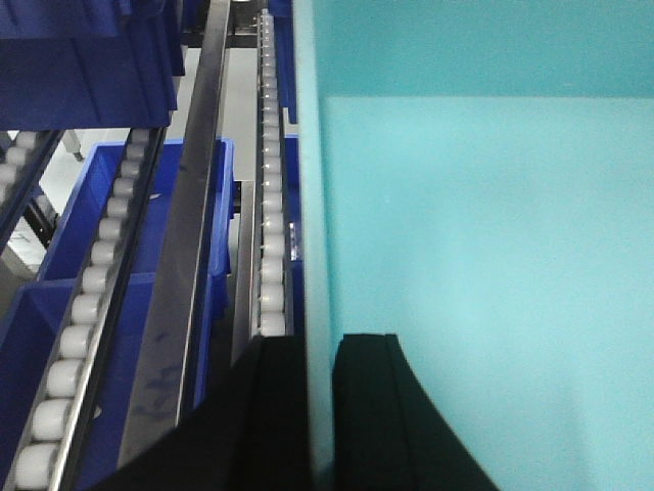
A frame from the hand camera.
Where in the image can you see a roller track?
271,205
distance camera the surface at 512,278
About 20.4 cm
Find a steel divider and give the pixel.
189,225
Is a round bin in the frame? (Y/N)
N
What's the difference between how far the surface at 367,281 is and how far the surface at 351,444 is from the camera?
About 13.6 cm
